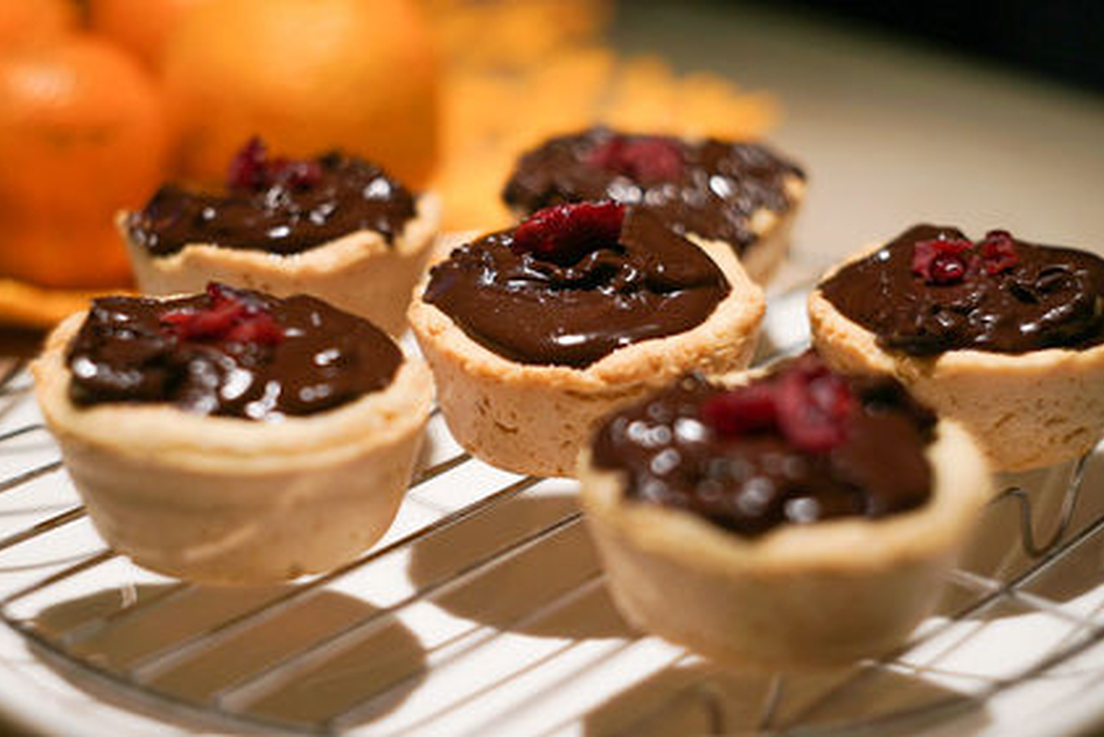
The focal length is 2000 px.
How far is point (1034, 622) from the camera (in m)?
0.376
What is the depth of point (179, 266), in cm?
44.7
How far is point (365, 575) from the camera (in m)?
0.406
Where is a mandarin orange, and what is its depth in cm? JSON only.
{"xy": [32, 161], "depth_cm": 50.7}
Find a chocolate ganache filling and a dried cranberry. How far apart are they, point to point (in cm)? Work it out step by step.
Chocolate ganache filling: at (774, 449), depth ≈ 32.7 cm
Dried cranberry: at (788, 407), depth ≈ 32.9 cm
Gap across the image ≈ 0.7 cm
Depth gap = 32.9 − 32.7 = 0.2 cm
Distance = √(gap across the image² + depth gap²) = √(0.7² + 0.2²) = 0.7 cm
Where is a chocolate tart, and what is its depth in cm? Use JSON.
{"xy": [774, 541], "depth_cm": 31.7}
